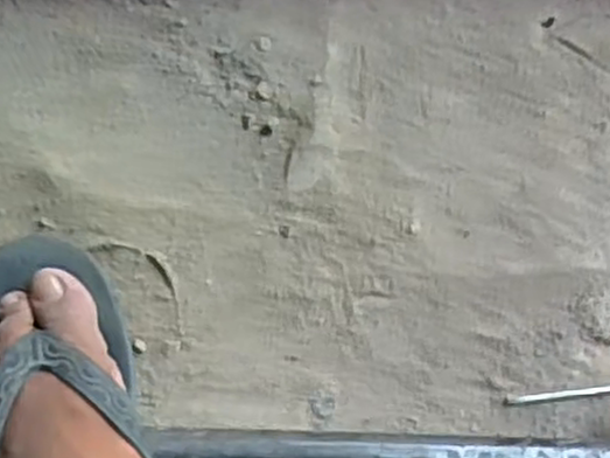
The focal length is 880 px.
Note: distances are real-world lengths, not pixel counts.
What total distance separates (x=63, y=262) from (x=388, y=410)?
21.1 centimetres

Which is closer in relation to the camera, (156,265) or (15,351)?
(15,351)

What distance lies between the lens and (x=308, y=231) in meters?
0.532

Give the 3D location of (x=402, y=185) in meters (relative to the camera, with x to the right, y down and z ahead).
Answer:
(0.060, -0.026, 0.546)

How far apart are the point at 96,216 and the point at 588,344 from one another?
313 mm

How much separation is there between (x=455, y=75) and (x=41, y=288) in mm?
285

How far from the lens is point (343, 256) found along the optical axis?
532mm

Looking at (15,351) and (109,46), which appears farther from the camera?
(109,46)

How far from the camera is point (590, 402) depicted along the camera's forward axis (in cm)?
54.7

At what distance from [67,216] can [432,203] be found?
219 mm

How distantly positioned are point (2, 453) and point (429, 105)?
1.059 feet

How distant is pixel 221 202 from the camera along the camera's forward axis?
53.0cm

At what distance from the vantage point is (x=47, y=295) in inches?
17.57

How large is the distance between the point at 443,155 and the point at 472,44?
2.92 inches

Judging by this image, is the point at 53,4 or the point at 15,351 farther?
the point at 53,4

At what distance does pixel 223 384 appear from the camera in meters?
0.513

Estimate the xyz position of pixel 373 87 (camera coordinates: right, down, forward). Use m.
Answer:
(0.042, -0.085, 0.553)

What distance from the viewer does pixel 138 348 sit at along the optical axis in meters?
0.508

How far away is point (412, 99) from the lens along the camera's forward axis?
556mm

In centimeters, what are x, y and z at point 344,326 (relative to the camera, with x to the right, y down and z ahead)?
(2.4, 5.9, 52.8)

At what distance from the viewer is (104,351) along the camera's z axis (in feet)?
1.465
